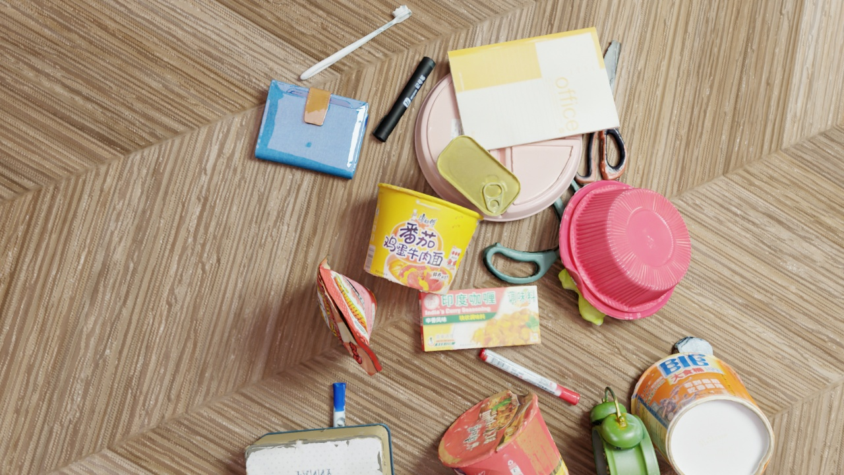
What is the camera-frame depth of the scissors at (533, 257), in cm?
82.2
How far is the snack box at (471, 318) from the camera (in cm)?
79.6
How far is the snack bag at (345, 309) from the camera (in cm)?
68.9
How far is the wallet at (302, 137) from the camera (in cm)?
79.2
